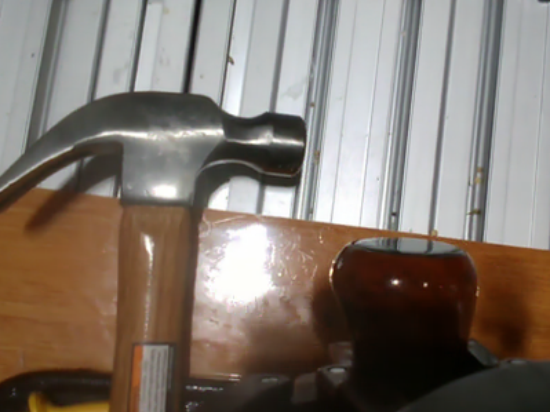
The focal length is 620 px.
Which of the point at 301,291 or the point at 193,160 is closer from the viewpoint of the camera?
the point at 193,160

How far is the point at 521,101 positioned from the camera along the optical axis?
0.335 m

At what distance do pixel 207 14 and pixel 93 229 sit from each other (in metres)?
0.128

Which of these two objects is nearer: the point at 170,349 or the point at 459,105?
the point at 170,349

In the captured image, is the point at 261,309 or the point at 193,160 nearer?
the point at 193,160

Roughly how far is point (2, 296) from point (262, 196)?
136 millimetres

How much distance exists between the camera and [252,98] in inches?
13.02

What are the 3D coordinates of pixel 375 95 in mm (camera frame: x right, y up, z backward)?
(54, 59, -333)

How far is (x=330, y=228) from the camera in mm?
319

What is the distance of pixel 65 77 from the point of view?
0.329 meters

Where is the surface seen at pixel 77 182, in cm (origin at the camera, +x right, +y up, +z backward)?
(-9.9, 1.2, -31.8)

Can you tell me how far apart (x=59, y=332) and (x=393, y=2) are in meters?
0.243

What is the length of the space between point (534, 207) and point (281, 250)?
13.6 cm

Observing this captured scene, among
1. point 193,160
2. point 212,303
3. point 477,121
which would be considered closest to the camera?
point 193,160

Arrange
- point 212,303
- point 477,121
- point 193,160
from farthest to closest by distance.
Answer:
point 477,121, point 212,303, point 193,160

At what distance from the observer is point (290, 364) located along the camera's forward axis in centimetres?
30.9

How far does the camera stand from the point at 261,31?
1.101ft

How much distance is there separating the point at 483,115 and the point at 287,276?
0.449 ft

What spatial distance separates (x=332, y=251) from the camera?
1.039 ft

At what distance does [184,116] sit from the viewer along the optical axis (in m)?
0.265

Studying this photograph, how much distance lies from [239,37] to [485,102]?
0.451 ft

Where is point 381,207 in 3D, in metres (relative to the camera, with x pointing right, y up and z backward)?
(0.056, -0.001, -0.325)

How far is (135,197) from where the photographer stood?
264mm
